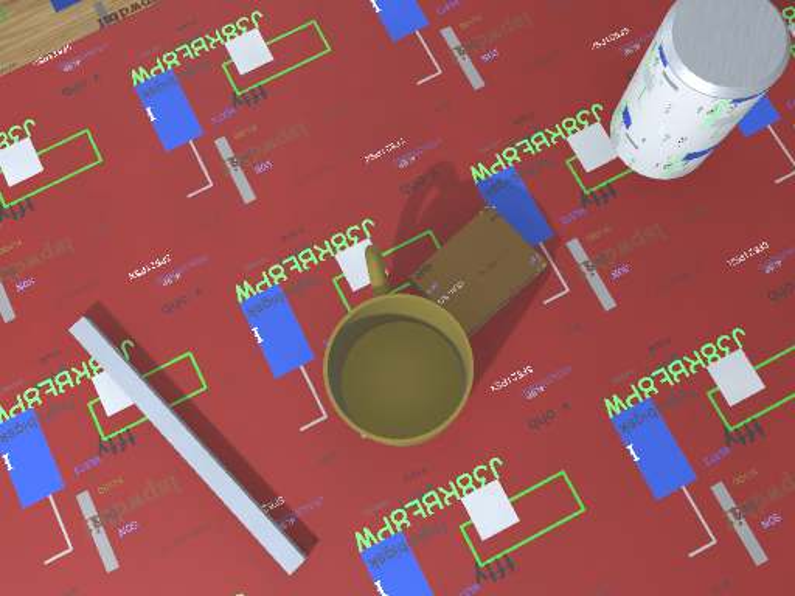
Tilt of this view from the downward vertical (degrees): 12
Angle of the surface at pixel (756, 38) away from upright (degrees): 90
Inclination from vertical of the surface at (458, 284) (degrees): 90
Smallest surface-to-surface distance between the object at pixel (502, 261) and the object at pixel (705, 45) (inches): 3.4
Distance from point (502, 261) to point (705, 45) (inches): 6.5
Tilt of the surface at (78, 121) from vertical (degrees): 90
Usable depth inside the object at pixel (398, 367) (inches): 2.7
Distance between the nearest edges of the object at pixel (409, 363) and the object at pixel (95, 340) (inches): 2.9
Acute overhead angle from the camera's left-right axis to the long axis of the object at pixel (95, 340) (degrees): 45
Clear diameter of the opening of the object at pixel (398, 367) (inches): 3.0
